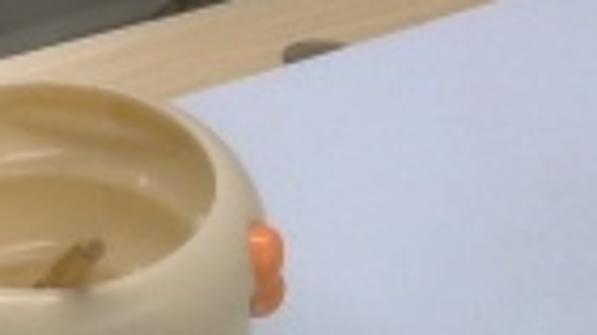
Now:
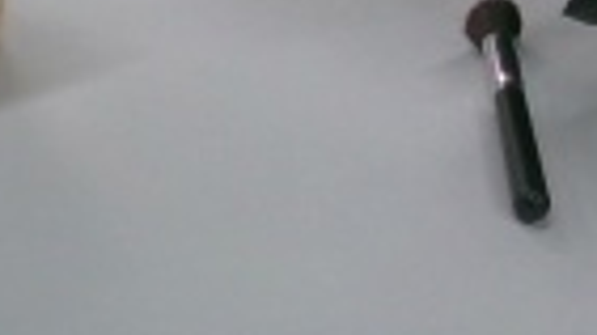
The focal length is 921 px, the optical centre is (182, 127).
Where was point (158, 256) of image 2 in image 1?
out of view
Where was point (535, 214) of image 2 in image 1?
out of view
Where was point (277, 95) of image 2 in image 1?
out of view
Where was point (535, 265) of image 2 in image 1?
out of view
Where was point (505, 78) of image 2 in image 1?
out of view
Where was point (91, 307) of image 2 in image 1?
out of view
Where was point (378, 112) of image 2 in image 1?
out of view
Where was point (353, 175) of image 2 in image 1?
out of view
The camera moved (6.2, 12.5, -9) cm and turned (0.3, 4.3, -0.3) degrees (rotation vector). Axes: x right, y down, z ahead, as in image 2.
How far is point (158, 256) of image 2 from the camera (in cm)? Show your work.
Match in image 1: out of view, so can't triangulate
Depth by eye ≈ 26.4 cm
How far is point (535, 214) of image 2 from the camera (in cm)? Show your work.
Match in image 1: out of view, so can't triangulate
Depth by eye ≈ 29.7 cm
